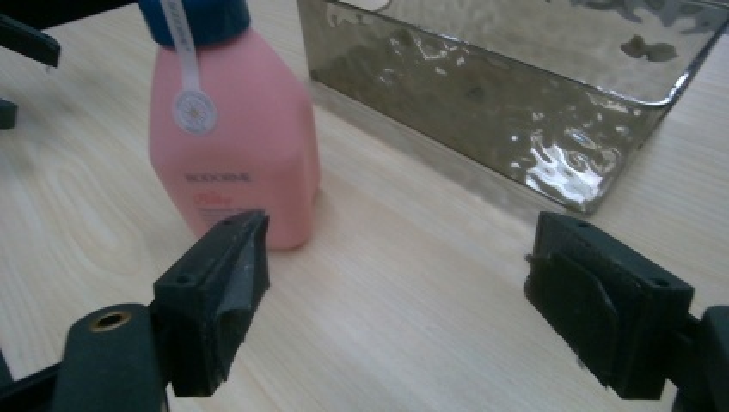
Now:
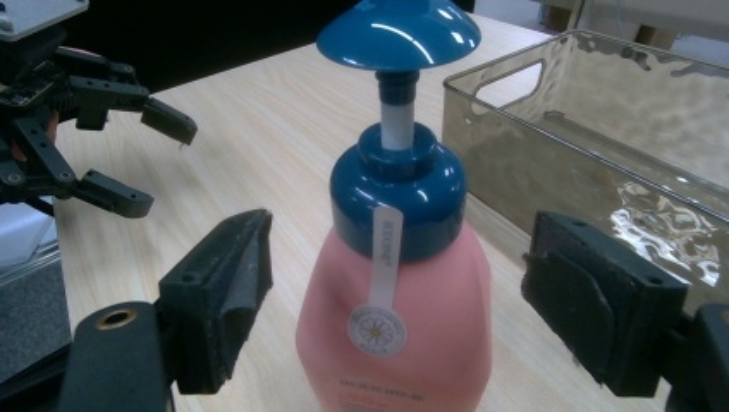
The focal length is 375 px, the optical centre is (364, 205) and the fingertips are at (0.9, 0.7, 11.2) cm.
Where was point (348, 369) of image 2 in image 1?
[186, 159]
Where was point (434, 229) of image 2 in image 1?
[215, 15]
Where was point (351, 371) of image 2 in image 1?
[189, 160]
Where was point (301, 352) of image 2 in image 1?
[155, 165]
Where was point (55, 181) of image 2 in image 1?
out of view
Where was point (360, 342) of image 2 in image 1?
[185, 125]
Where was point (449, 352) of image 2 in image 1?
[255, 125]
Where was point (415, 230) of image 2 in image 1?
[199, 15]
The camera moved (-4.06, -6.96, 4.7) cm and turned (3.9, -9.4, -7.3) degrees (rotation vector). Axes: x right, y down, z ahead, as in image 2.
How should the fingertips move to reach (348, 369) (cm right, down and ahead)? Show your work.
Match in image 1: (186, 159)
Lens distortion: small
With the camera's turn undone = (186, 159) rotated by (-3.9, 9.4, 7.3) degrees = (262, 170)
Disparity in y = 170 − 369 = -199 px
Pixels from centre = 170 − 205 = -35 px
Depth = (focal length × move down − pixels from centre × move ahead) / disparity = (375 × (-6.96) − (-35) × 4.7) / (-199) = (-2610 − (-164.5)) / (-199) = -2445.5 / (-199) = 12.3 cm
Right of the camera = (x − centre x) × depth / focal length = (348 − 364) × 12.3 / 375 = -0.5 cm
Down from the camera = (y − centre y) × depth / focal length = (369 − 205) × 12.3 / 375 = 5.4 cm
Offset = (right, down, depth) − fingertips = (-0.5, 5.4, 12.3) − (0.9, 0.7, 11.2) = (-1.4, 4.7, 1.1) cm
Between the fingers? no
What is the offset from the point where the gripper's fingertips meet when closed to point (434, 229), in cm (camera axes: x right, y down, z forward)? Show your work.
Match in image 1: (215, 15)
Lens distortion: small
With the camera's turn undone = (215, 15) rotated by (-3.9, 9.4, 7.3) degrees = (307, 41)
Disparity in y = 41 − 229 = -188 px
Pixels from centre = 41 − 205 = -164 px
Depth = (focal length × move down − pixels from centre × move ahead) / disparity = (375 × (-6.96) − (-164) × 4.7) / (-188) = (-2610 − (-770.8)) / (-188) = -1839.2 / (-188) = 9.8 cm
Right of the camera = (x − centre x) × depth / focal length = (434 − 364) × 9.8 / 375 = 1.8 cm
Down from the camera = (y − centre y) × depth / focal length = (229 − 205) × 9.8 / 375 = 0.6 cm
Offset = (right, down, depth) − fingertips = (1.8, 0.6, 9.8) − (0.9, 0.7, 11.2) = (0.9, -0.1, -1.4) cm
Between the fingers? yes
